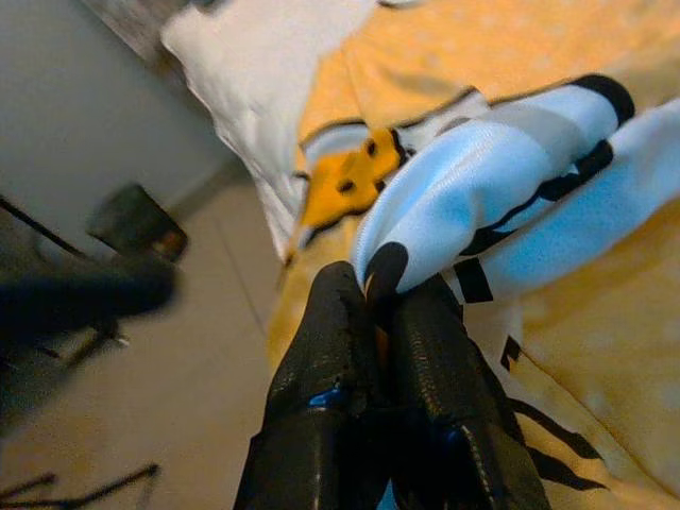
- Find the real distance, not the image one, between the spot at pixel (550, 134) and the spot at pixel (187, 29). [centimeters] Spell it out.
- One hundred seven centimetres
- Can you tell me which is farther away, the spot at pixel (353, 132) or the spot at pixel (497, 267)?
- The spot at pixel (353, 132)
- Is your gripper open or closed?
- It is closed on a fold of fabric.
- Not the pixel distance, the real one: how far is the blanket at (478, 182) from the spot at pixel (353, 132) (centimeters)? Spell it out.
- Twenty-four centimetres
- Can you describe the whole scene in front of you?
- A yellow cloth with a cartoon-like print is spread out over most of the right side, next to something white and padded, and my two black fingers are gripping part of it. To the left is a light tiled floor with a dark bin-like object near a grey wall. Some blurry dark shapes are at the left edge.
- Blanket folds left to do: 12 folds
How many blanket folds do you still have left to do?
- I have 12 folds left to do.
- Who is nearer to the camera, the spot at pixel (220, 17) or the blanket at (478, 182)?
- The blanket at (478, 182)
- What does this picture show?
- It shows my black gripper fingers pinching a fold of yellow, white and black printed fabric on what looks like a bed.
